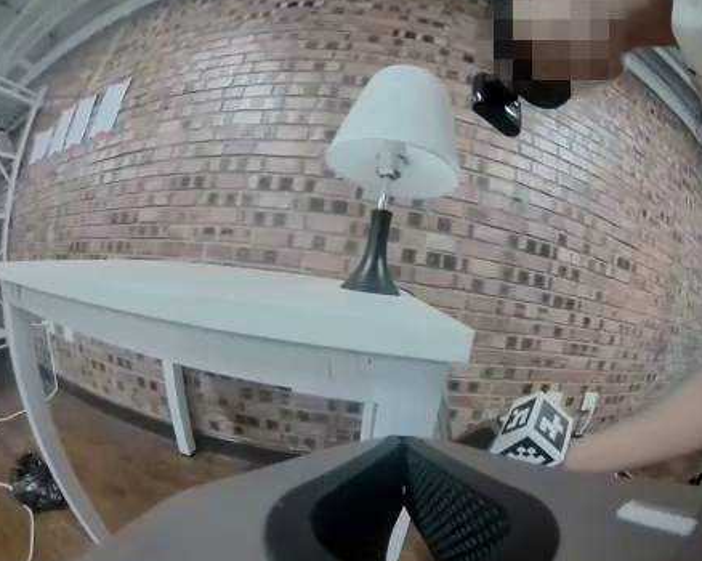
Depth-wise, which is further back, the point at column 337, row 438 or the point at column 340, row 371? point at column 337, row 438
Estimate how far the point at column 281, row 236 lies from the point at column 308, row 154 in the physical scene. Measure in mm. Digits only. 281
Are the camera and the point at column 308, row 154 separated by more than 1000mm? no
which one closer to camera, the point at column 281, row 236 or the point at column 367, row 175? point at column 367, row 175
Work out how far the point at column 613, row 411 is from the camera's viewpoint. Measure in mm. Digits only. 669
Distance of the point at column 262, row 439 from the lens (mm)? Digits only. 805
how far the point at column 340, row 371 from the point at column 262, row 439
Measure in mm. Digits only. 898
